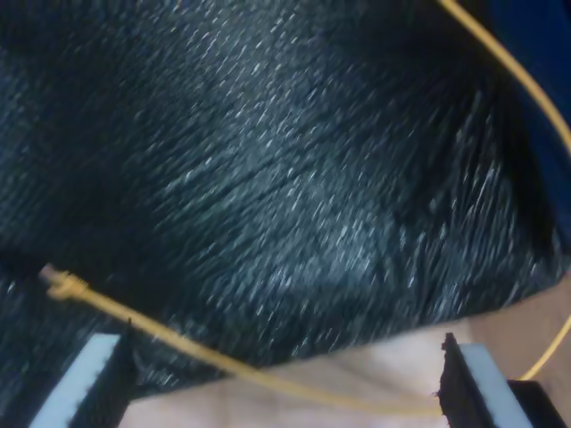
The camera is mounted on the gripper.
Guess how far the spot at pixel (x=426, y=220) is from the lens. Give it in cm. Answer in a sentence.
The spot at pixel (x=426, y=220) has a depth from the camera of 42.3 cm.
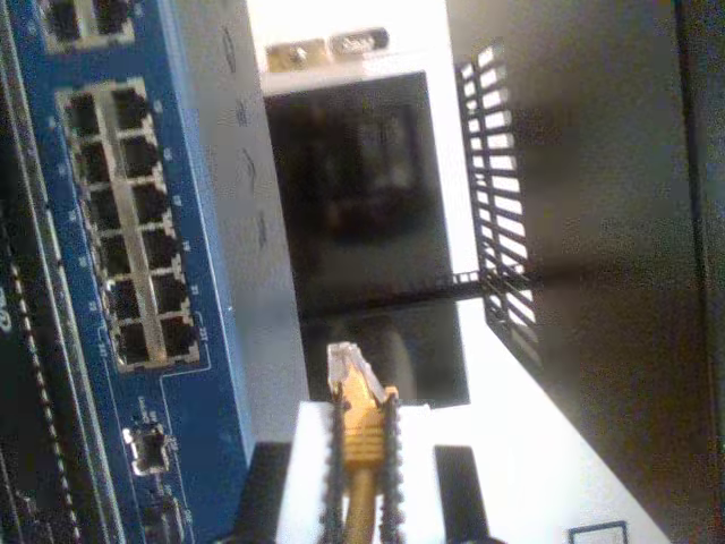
Guess how far the spot at pixel (x=205, y=102) is from the lens. Give it in cm. Answer in a sentence.
The spot at pixel (x=205, y=102) has a depth from the camera of 23.5 cm.
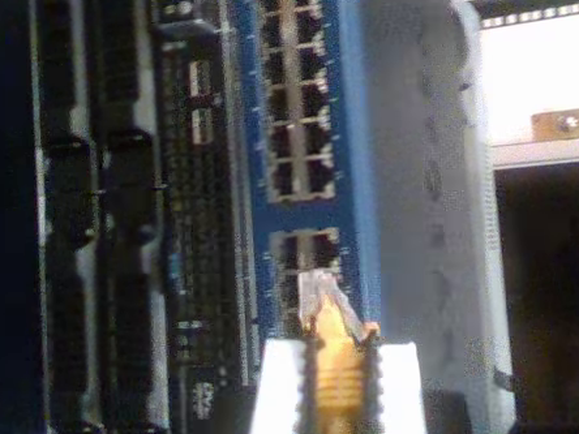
Guess how far the blue rack-mounted network switch at (x=313, y=73) is from the lens. Give it in cm. Answer in a sentence.
The blue rack-mounted network switch at (x=313, y=73) has a depth from the camera of 28.7 cm.
